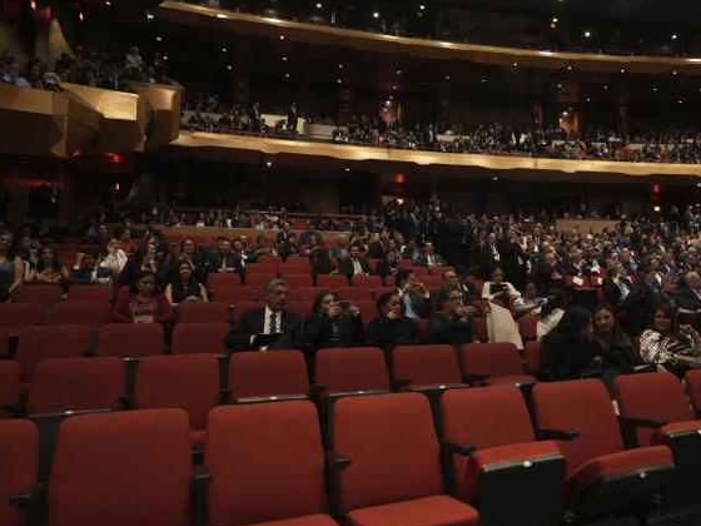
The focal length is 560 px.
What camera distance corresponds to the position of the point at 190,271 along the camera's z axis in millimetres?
5337

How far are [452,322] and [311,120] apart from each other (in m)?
15.0

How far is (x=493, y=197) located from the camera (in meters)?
18.6

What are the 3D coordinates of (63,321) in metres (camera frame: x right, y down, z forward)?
(-2.08, 0.43, 4.61)

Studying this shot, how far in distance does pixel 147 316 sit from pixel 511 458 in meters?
3.23

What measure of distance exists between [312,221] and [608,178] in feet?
30.8

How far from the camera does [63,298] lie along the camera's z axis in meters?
5.40

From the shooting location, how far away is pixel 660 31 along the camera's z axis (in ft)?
64.3

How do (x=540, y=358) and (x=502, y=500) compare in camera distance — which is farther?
(x=540, y=358)

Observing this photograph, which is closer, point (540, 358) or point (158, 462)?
point (158, 462)

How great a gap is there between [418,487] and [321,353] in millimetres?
1222

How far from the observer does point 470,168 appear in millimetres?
16300

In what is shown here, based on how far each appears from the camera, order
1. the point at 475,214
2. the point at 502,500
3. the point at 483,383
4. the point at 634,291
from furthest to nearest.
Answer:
the point at 475,214
the point at 634,291
the point at 483,383
the point at 502,500

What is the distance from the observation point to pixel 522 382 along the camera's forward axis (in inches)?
119

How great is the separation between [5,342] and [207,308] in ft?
4.33

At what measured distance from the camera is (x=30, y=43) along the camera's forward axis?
40.4 feet

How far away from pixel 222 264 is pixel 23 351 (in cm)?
353

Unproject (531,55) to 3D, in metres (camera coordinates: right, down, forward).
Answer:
(5.69, -6.49, 16.72)

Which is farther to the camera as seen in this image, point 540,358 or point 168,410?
point 540,358

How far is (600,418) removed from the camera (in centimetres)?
249

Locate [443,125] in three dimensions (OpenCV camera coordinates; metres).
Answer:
(3.26, -4.69, 18.80)

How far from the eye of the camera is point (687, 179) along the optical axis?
16.4 metres

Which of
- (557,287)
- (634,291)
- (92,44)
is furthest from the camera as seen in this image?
(92,44)
